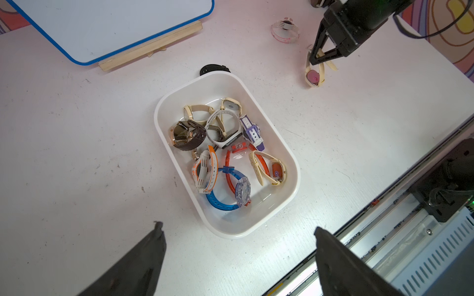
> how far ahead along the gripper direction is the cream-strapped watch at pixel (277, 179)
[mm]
176mm
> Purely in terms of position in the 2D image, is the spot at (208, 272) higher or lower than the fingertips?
lower
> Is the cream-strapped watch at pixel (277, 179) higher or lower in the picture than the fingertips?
higher
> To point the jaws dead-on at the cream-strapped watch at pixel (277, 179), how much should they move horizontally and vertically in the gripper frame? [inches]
right by 2.8in; down by 3.8in
